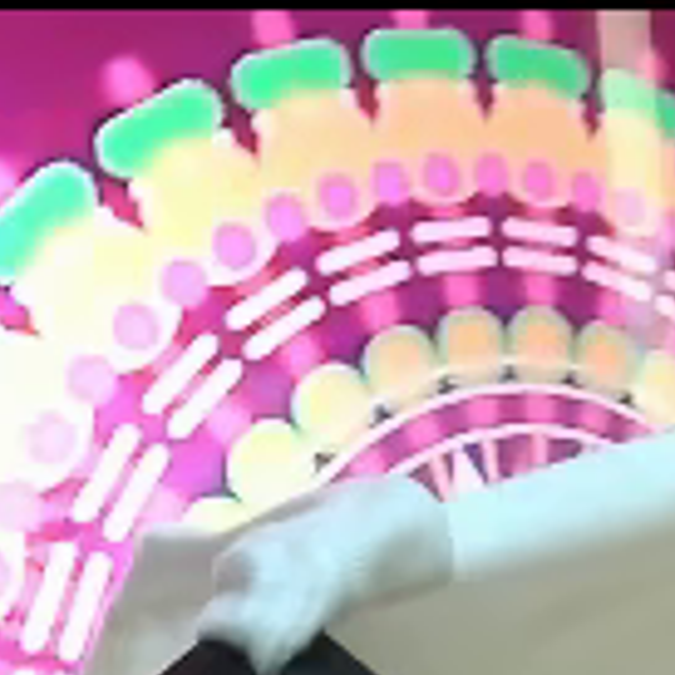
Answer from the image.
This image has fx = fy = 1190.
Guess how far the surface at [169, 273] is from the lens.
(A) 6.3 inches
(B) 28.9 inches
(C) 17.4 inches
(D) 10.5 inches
C
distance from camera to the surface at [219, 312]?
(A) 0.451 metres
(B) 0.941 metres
A
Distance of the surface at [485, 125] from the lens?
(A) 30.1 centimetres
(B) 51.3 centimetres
B
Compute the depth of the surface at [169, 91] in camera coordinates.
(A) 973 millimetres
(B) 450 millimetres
B
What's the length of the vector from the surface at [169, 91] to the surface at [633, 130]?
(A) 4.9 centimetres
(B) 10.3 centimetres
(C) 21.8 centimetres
C
